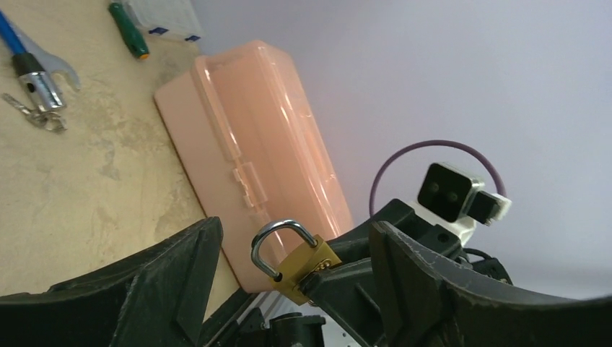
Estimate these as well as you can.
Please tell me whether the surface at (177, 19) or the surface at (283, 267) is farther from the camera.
the surface at (177, 19)
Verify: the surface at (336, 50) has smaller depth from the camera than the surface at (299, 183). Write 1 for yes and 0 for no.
0
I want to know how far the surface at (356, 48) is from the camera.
69.7 centimeters
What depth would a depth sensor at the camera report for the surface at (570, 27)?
59.7 centimeters
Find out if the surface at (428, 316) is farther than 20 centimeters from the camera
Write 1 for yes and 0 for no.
0
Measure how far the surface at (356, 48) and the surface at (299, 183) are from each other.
38.1 centimeters
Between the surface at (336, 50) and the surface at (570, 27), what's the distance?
46.0 centimeters
